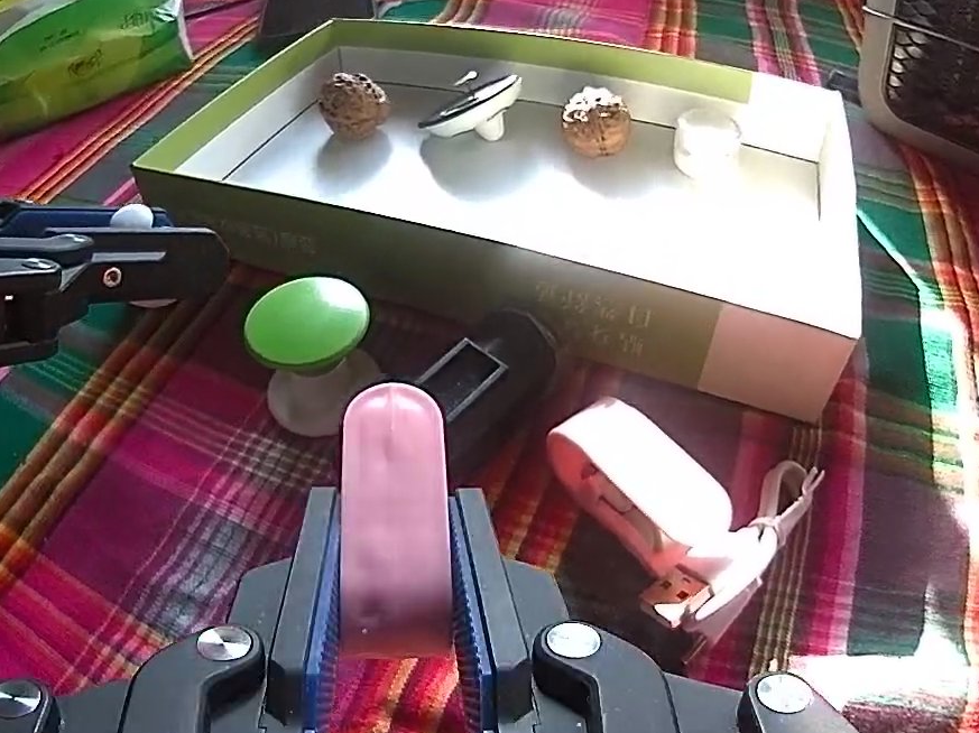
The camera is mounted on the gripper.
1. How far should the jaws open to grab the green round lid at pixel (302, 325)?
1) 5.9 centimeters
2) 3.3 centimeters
2
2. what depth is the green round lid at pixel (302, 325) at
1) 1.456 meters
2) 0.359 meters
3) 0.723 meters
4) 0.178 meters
4
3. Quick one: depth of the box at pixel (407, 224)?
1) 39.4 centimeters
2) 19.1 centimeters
2
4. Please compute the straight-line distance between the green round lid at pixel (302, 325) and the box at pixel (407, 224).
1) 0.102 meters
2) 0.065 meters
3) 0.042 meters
3
